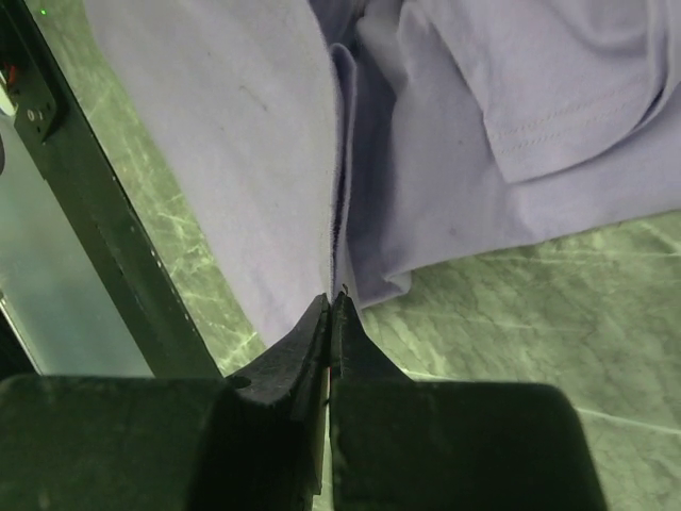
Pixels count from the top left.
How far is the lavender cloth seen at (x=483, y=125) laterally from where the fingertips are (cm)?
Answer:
right 6.0 cm
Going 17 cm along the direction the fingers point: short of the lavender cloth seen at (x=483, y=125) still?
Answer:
no
